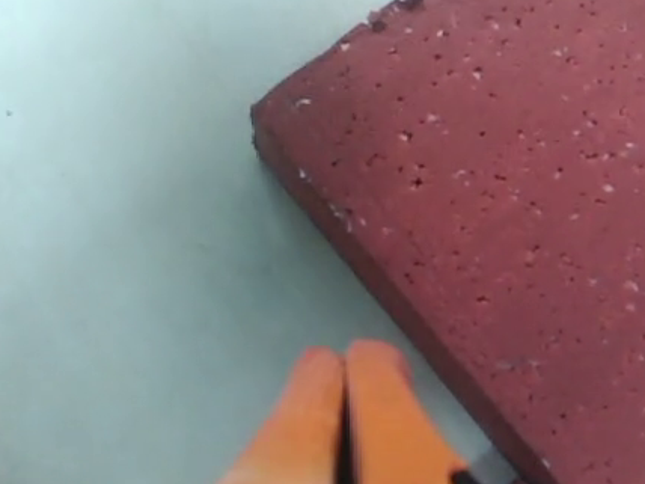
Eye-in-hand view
1. How far from the camera would you say the point at (232, 410) is? Round it.
0.22m
2. How far from the camera would you say the point at (231, 291) is? Round it.
0.22m
3. How far from the camera would you say the point at (532, 388) is? Round it.
0.18m
4. How far from the camera would you say the point at (130, 343) is? Round it.
0.22m
5. How far from the camera would you say the point at (76, 101) is? Round it.
0.22m
6. How far from the camera would you say the point at (392, 64) is? Round it.
0.18m
7. what is distance of the point at (339, 29) to the camera
Round it.
0.23m
